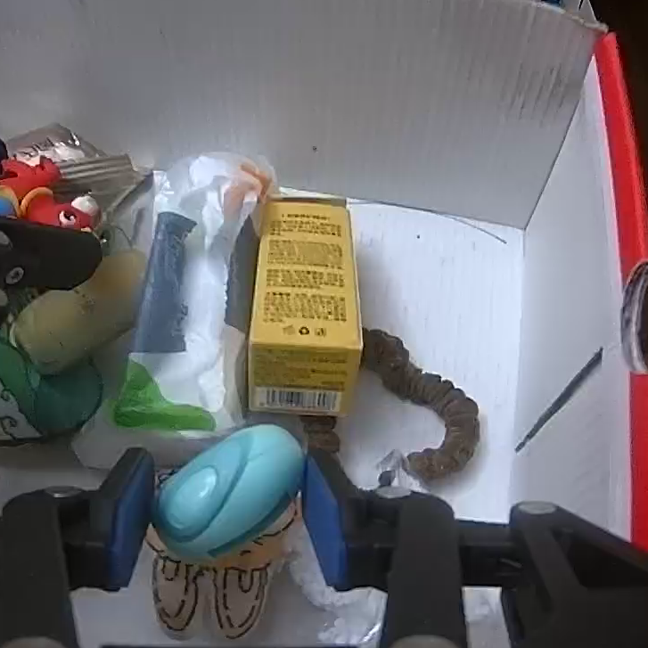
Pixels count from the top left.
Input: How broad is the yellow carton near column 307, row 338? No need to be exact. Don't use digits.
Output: Thirty-one millimetres
